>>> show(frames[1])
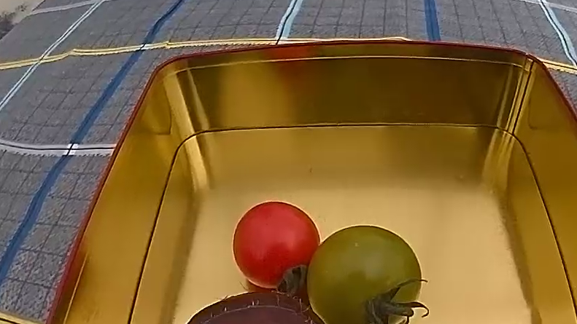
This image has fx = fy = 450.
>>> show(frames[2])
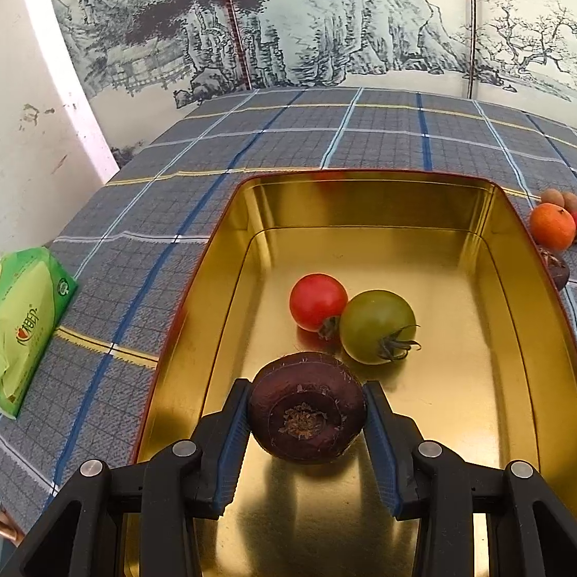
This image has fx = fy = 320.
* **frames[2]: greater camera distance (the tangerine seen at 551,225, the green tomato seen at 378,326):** The tangerine
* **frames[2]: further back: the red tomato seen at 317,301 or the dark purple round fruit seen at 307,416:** The red tomato
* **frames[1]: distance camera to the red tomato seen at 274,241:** 15.2 cm
